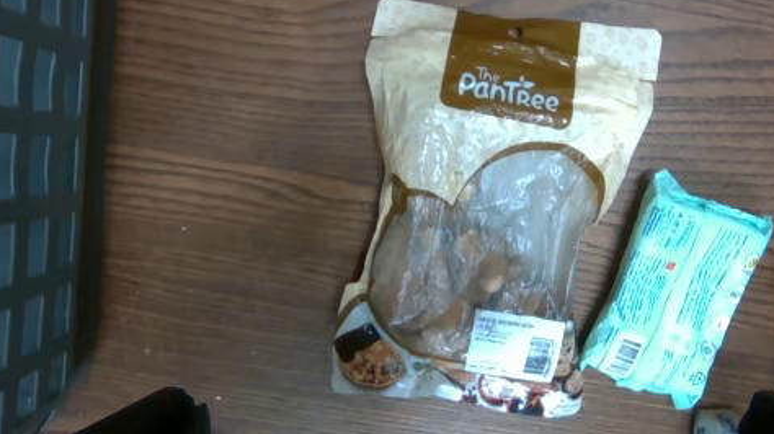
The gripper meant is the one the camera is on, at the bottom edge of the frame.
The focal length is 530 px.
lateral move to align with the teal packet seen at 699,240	right by 13.5 centimeters
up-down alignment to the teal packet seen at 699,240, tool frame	down by 6.0 centimeters
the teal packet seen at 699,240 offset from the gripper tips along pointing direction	19.0 centimeters
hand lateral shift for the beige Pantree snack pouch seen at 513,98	right by 3.0 centimeters
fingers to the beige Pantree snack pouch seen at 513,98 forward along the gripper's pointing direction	21.2 centimeters
